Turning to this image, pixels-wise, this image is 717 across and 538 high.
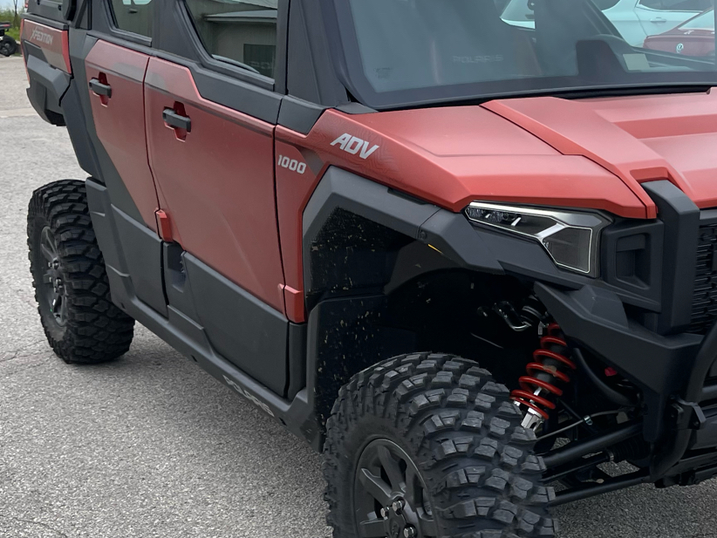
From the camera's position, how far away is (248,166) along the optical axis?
383cm

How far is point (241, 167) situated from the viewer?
389cm

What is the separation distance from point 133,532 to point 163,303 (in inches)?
36.4

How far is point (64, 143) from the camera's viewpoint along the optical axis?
49.8ft

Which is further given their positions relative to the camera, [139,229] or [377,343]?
[139,229]

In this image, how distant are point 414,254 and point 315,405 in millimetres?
608

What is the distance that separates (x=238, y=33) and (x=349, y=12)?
0.56m

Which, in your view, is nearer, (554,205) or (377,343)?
(554,205)

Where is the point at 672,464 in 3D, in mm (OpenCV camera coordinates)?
(779, 485, 3023)

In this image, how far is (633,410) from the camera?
10.2ft

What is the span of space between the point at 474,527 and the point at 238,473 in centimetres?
195

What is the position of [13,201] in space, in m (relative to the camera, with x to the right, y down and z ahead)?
(-2.81, -0.54, 10.93)

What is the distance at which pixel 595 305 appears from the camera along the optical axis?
2.88 meters

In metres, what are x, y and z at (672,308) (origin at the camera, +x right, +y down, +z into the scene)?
(0.74, 0.09, 2.88)

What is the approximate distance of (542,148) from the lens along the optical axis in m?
3.07

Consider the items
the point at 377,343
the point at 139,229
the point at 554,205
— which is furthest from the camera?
the point at 139,229

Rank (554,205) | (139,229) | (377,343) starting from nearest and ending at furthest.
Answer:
(554,205)
(377,343)
(139,229)

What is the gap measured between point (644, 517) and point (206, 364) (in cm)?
159

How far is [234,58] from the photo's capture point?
4.03 meters

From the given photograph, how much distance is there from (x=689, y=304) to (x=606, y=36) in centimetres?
113

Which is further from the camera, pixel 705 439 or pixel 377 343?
pixel 377 343

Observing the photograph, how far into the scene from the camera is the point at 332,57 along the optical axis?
11.5 ft

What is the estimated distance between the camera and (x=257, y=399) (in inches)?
158
